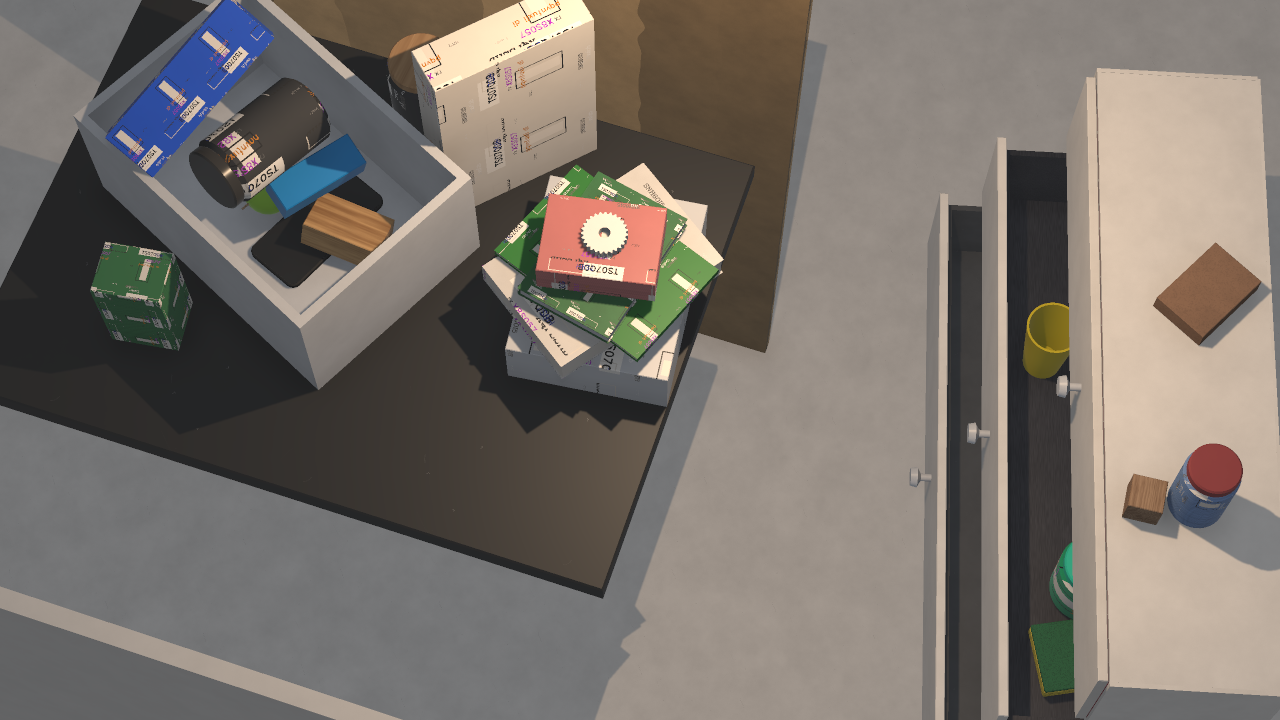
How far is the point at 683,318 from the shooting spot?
9.025 feet

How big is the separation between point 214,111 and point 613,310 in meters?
0.602

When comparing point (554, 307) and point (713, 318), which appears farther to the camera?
point (713, 318)

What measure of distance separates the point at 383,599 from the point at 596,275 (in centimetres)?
112.3

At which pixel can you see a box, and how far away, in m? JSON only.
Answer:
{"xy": [592, 270], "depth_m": 2.637}

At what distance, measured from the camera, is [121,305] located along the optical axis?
2.696 m

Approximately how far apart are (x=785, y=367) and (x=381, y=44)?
876 mm

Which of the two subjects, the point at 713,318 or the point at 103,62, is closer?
the point at 713,318

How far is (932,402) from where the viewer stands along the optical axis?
328.0 centimetres

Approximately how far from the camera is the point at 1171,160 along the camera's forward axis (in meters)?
2.973

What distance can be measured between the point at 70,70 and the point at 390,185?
4.282ft

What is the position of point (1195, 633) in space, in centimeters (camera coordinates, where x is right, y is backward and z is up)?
(63.1, -272.5, -31.1)

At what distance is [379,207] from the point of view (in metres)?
2.857

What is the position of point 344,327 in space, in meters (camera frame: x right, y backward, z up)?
(-0.333, -2.704, 0.037)

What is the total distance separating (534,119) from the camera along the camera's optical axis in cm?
275.8

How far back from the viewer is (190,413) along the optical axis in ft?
9.045

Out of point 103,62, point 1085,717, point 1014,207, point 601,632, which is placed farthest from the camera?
point 103,62

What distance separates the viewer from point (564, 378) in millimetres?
2750
